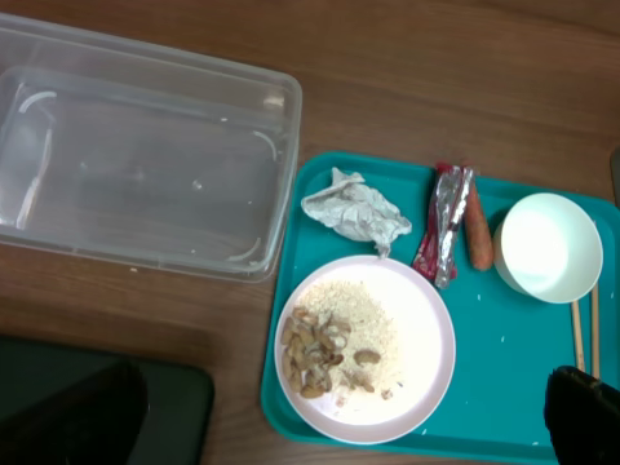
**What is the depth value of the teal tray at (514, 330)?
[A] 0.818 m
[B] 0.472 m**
[B] 0.472 m

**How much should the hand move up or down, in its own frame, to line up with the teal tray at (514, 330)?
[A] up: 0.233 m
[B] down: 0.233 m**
[B] down: 0.233 m

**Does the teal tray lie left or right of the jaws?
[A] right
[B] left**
[A] right

